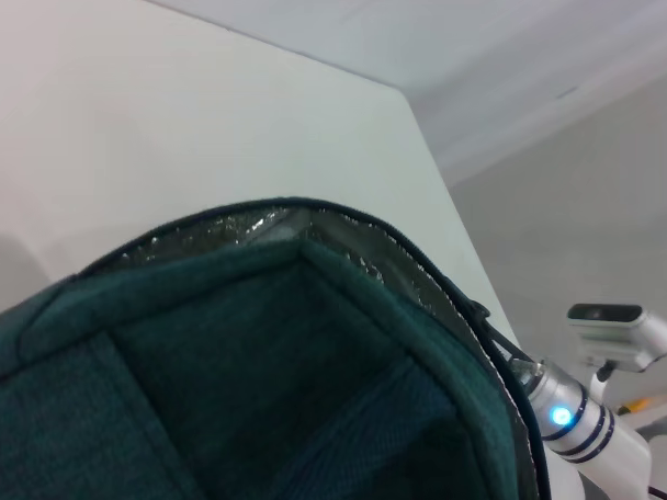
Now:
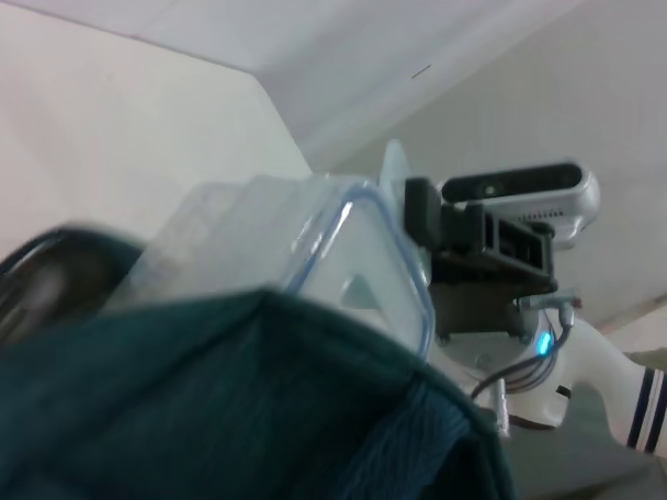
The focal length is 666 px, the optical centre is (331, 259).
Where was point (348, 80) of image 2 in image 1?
[489, 98]
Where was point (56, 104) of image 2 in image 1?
[231, 108]
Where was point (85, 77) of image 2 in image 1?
[255, 85]
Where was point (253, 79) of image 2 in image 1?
[401, 96]
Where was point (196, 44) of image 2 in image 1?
[352, 58]
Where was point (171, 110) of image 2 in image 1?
[324, 118]
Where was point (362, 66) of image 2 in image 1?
[505, 85]
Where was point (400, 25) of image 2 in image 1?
[549, 47]
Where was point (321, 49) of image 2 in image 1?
[467, 67]
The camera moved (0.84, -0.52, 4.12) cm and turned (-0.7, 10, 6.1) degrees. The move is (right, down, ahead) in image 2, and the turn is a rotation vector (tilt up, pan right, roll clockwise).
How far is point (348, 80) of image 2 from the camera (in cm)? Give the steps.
Same point in image 1: (489, 98)
Lens distortion: small
Without the rotation = (489, 98) rotated by (0.7, -10, -6.1) degrees = (353, 84)
Disparity in x = 353 - 348 = 5 px, too small to triangulate
Estimated depth ≈ 105.6 cm
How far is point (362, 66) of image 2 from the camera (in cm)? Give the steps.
Same point in image 1: (505, 85)
Lens distortion: small
Without the rotation = (505, 85) rotated by (0.7, -10, -6.1) degrees = (366, 70)
Disparity in x = 366 - 362 = 4 px, too small to triangulate
Estimated depth ≈ 102.8 cm
